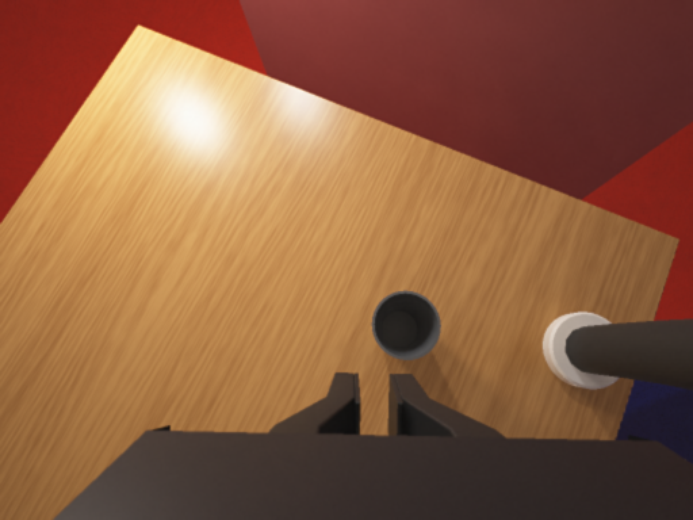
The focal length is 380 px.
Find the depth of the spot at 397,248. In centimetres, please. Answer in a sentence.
From the viewpoint of this photo, the spot at 397,248 is 51.9 cm away.
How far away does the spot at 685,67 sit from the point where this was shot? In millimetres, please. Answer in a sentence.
The camera is separated from the spot at 685,67 by 545 mm.
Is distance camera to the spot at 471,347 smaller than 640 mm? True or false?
True.
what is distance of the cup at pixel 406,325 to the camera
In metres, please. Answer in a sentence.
Along the camera's viewing axis, the cup at pixel 406,325 is 0.491 m out.
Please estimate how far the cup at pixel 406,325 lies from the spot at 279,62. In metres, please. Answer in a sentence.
The spot at 279,62 lies at a distance from the cup at pixel 406,325 of about 0.812 m.
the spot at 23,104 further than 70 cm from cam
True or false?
True.
